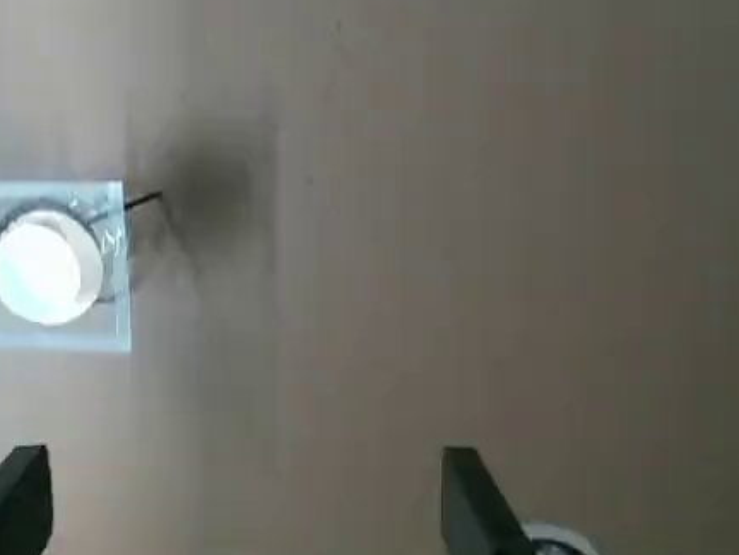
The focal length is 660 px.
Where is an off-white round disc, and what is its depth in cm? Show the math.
Location: (48, 261)
Edges: (6, 229), (86, 309)
Span in the image = sqrt((86 - 6)^2 + (309 - 229)^2) = 113 px
Actual span: about 7.9 cm
Depth = focal length * actual span / span in the image = 660 * 7.9 / 113 = 46.1 cm
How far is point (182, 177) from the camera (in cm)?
60.2
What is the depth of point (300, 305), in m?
0.612
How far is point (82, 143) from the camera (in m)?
0.603
